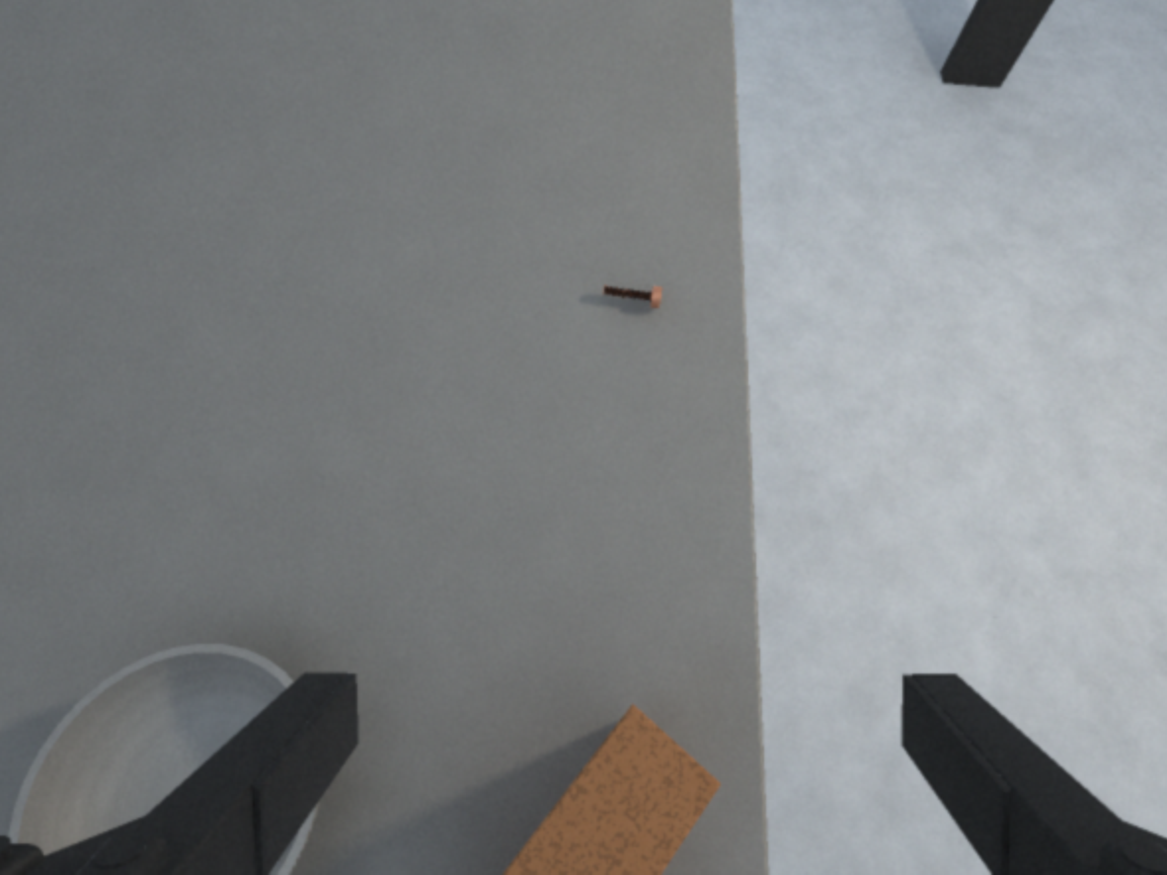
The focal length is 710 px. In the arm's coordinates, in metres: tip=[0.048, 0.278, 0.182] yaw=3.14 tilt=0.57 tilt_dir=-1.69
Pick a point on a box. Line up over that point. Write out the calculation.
Box: pixel (622, 808)
Where the gripper would land: (597, 749)
Gap right in the picture ≈ 0.006 m
Gap up in the picture ≈ -0.019 m
Picture right, in the arm's axes = (cos(yaw), sin(yaw)) = (cos(3.14), sin(3.14)) = (-1.000, 0.002)
Picture up, in the arm's axes = (-sin(yaw), cos(yaw)) = (-0.002, -1.000)
Move = gap right × picture right + gap up × picture up = 0.006 × (-1.000, 0.002) + (-0.019) × (-0.002, -1.000) = (-0.006, 0.019) m
Goal = tip + move = (0.048, 0.278) + (-0.006, 0.019) = (0.042, 0.297) m
Length of the move = √((-0.006)² + 0.019²) = 0.01992 m
Lined up to begin with (within 0.02 m)? 0.01992 < 0.02, so yes
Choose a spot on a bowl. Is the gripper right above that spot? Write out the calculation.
Bowl: pixel (145, 743)
Where the gripper would land: (597, 749)
Gap right in the picture ≈ -0.166 m
Gap up in the picture ≈ 0.001 m
Picture right, in the arm's axes = (cos(yaw), sin(yaw)) = (cos(3.14), sin(3.14)) = (-1.000, 0.002)
Picture up, in the arm's axes = (-sin(yaw), cos(yaw)) = (-0.002, -1.000)
Move = gap right × picture right + gap up × picture up = -0.166 × (-1.000, 0.002) + 0.001 × (-0.002, -1.000) = (0.166, -0.001) m
Goal = tip + move = (0.048, 0.278) + (0.166, -0.001) = (0.214, 0.277) m
Length of the move = √(0.166² + (-0.001)²) = 0.166 m
Lined up (within 0.02 m)? 0.166 ≥ 0.02, so no
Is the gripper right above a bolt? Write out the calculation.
Bolt: pixel (638, 295)
Where the gripper would land: (597, 749)
Gap right in the picture ≈ 0.018 m
Gap up in the picture ≈ 0.211 m
Picture right, in the arm's axes = (cos(yaw), sin(yaw)) = (cos(3.14), sin(3.14)) = (-1.000, 0.002)
Picture up, in the arm's axes = (-sin(yaw), cos(yaw)) = (-0.002, -1.000)
Move = gap right × picture right + gap up × picture up = 0.018 × (-1.000, 0.002) + 0.211 × (-0.002, -1.000) = (-0.018, -0.211) m
Goal = tip + move = (0.048, 0.278) + (-0.018, -0.211) = (0.030, 0.067) m
Length of the move = √((-0.018)² + (-0.211)²) = 0.212 m
Lined up (within 0.02 m)? 0.212 ≥ 0.02, so no
